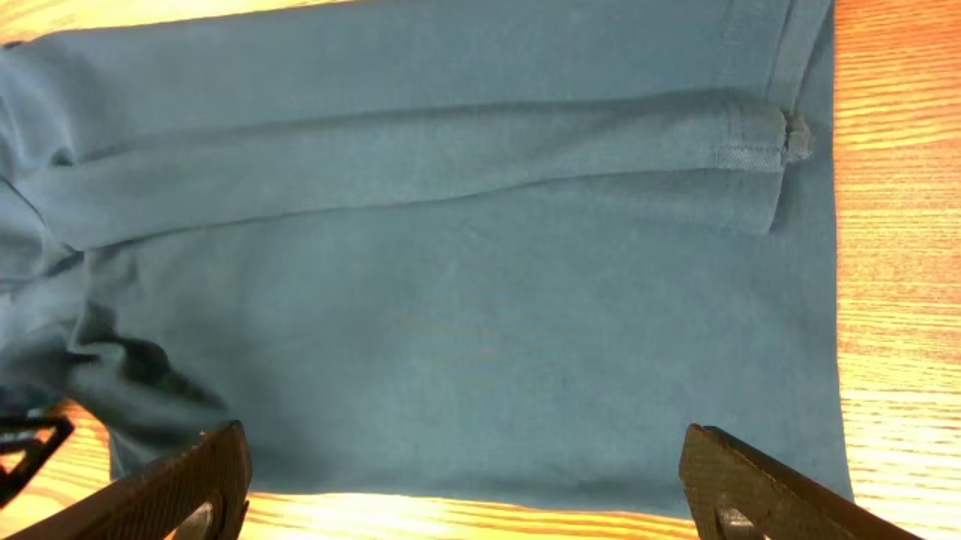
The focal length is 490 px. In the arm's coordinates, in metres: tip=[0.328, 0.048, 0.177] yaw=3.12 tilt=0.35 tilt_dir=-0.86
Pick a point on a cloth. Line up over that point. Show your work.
Cloth: at (422, 231)
Spot straight below the gripper: (557, 275)
Error right in the image: about -0.081 m
Error up in the image: about 0.022 m
Image right, in the arm's axes = (cos(yaw), sin(yaw)) = (cos(3.12), sin(3.12)) = (-1.000, 0.022)
Image up, in the arm's axes = (-sin(yaw), cos(yaw)) = (-0.022, -1.000)
Move = error right * image right + error up * image up = -0.081 * (-1.000, 0.022) + 0.022 * (-0.022, -1.000) = (0.081, -0.024) m
Goal = tip + move = (0.328, 0.048) + (0.081, -0.024) = (0.409, 0.024) m
Length of the move = sqrt(0.081^2 + (-0.024)^2) = 0.084 m
Lined up before the move (within 0.02 m)? 0.084 >= 0.02, so no
